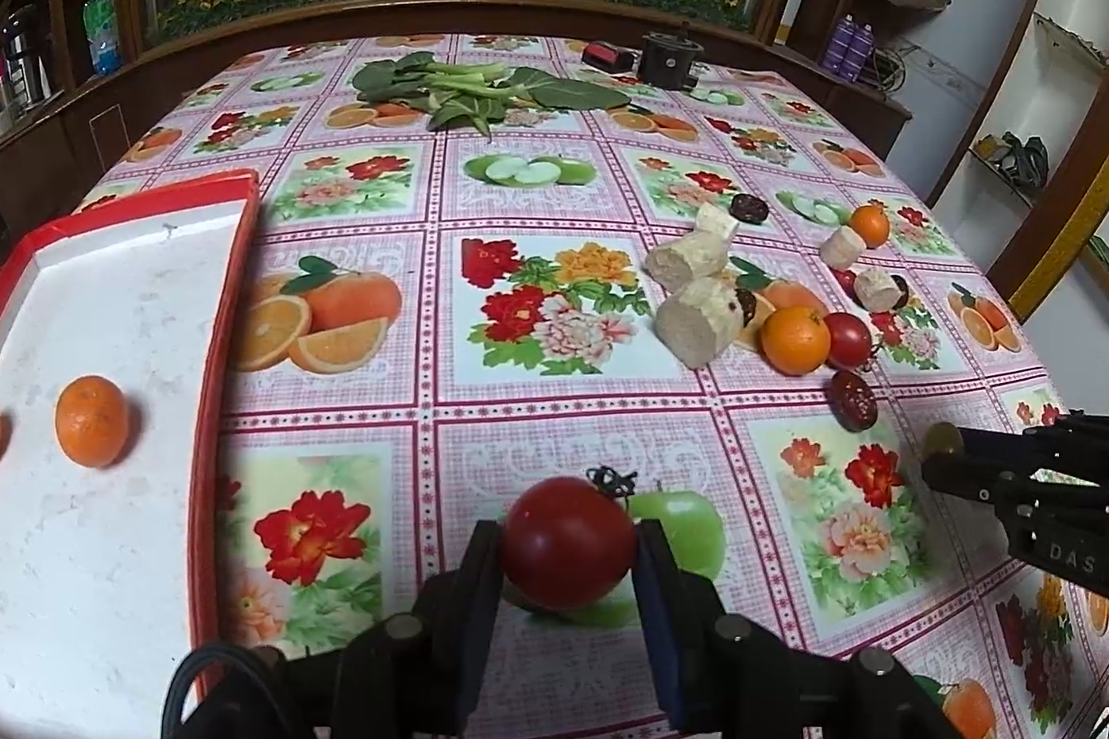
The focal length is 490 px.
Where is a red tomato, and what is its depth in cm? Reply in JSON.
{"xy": [569, 540], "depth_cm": 10.3}
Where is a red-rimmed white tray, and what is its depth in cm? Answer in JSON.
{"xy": [229, 306], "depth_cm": 16.6}
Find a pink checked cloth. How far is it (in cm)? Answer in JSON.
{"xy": [571, 409], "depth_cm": 19.2}
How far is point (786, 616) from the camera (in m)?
0.155
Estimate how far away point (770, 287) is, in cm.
26.5
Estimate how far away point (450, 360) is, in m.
0.196
